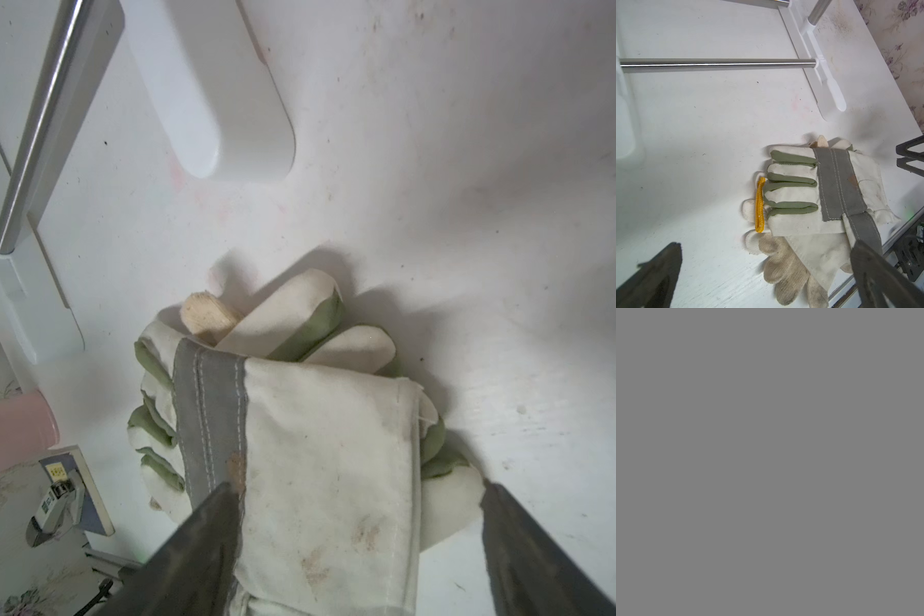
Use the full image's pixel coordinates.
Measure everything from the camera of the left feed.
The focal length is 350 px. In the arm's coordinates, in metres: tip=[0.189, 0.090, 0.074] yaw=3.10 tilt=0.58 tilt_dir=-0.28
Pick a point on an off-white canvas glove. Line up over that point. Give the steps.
Off-white canvas glove: pixel (328, 454)
Spot straight below the gripper: (419, 416)
Error right in the picture ≈ -0.036 m
Error up in the picture ≈ -0.027 m
Picture right, in the arm's axes = (cos(yaw), sin(yaw)) = (cos(3.10), sin(3.10)) = (-0.999, 0.042)
Picture up, in the arm's axes = (-sin(yaw), cos(yaw)) = (-0.042, -0.999)
Move = error right × picture right + error up × picture up = -0.036 × (-0.999, 0.042) + (-0.027) × (-0.042, -0.999) = (0.037, 0.025) m
Goal = tip + move = (0.189, 0.090) + (0.037, 0.025) = (0.226, 0.115) m
Length of the move = √(0.037² + 0.025²) = 0.045 m
Lined up before the move (within 0.02 m)? 0.045 ≥ 0.02, so no
